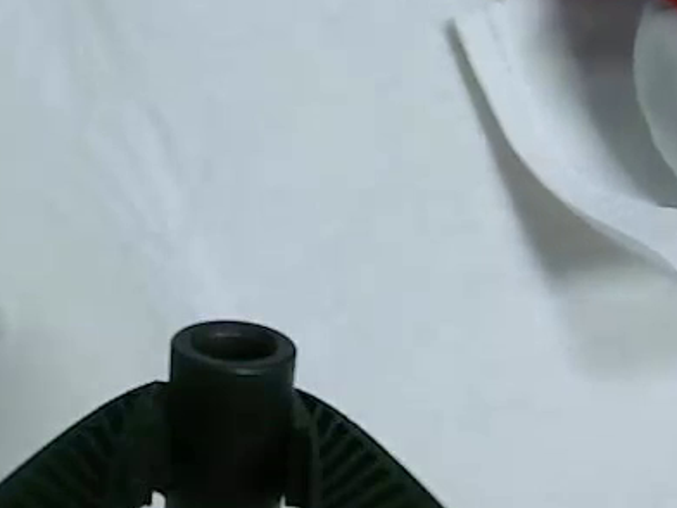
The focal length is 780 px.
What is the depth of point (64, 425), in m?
0.23
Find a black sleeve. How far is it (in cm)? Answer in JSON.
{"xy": [232, 367], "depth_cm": 12.5}
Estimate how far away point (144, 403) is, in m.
0.13
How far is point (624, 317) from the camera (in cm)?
23.9
